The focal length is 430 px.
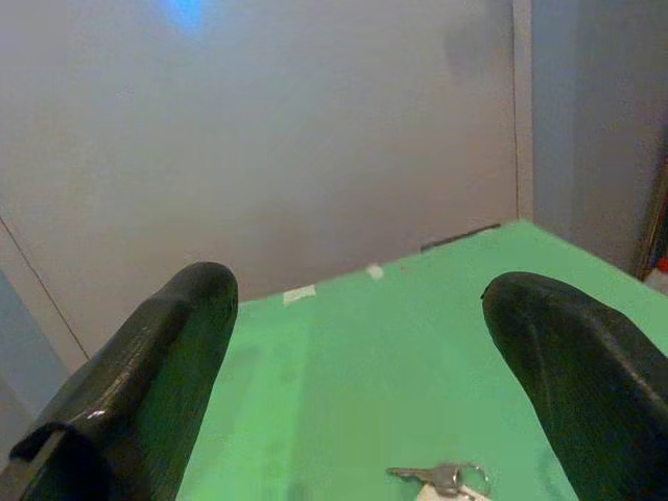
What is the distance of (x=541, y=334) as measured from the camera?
0.08m

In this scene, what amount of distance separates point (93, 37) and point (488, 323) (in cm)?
71.4

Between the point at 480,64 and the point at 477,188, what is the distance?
22.7 cm

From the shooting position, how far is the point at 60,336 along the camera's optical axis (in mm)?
756

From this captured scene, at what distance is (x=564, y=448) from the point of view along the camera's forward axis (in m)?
0.07

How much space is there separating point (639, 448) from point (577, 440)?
0.01 metres

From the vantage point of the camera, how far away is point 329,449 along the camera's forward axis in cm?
34.9

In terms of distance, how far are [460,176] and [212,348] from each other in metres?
0.79

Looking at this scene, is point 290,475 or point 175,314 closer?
point 175,314

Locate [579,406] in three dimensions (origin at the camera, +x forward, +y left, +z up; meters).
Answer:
(0.069, -0.041, -0.026)

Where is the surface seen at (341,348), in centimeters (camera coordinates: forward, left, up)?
(46.5, -0.7, -10.9)

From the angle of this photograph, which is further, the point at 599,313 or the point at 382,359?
the point at 382,359

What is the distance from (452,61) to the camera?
725 mm

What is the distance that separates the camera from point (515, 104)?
2.571 ft

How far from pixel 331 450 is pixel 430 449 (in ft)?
0.27

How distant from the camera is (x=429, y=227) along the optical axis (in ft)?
2.75

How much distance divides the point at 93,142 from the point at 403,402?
0.60 meters

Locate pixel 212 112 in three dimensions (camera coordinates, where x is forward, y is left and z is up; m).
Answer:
(0.675, 0.197, 0.220)

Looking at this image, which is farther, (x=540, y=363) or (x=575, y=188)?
(x=575, y=188)

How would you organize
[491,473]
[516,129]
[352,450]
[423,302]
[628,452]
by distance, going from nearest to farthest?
[628,452] → [491,473] → [352,450] → [423,302] → [516,129]

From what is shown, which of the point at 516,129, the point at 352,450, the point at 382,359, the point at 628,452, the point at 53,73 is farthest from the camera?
the point at 516,129

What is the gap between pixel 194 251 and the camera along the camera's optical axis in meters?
0.75

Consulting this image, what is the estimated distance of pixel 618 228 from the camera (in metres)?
0.94
